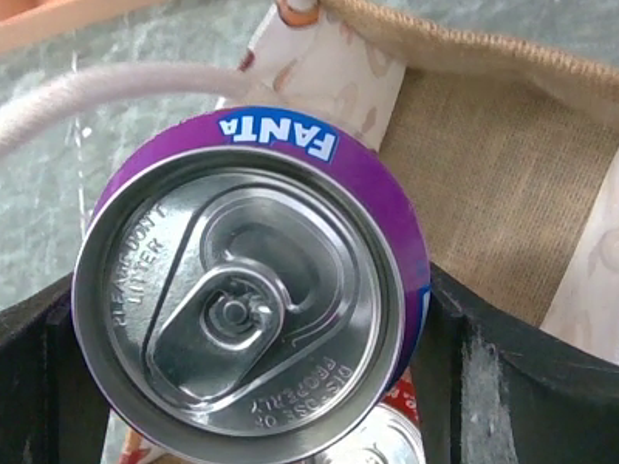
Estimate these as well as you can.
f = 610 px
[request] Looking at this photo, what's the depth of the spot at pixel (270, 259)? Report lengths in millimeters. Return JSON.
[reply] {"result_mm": 101}
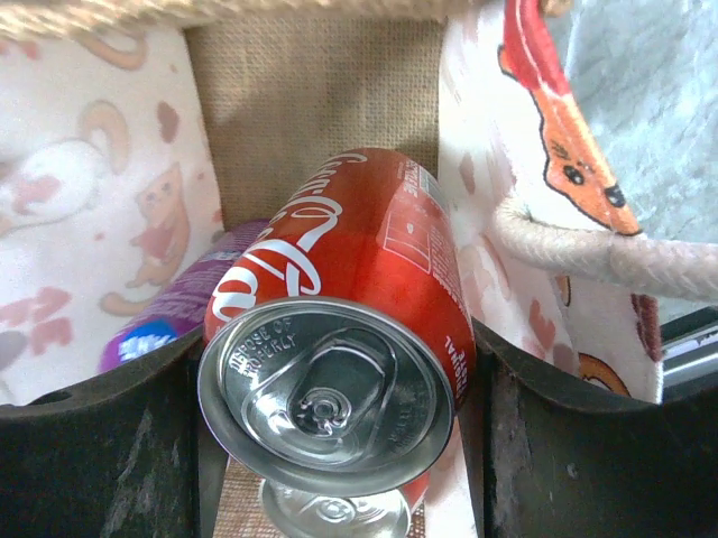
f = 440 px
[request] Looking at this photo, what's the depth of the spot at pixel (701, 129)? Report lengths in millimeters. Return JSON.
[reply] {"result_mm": 190}
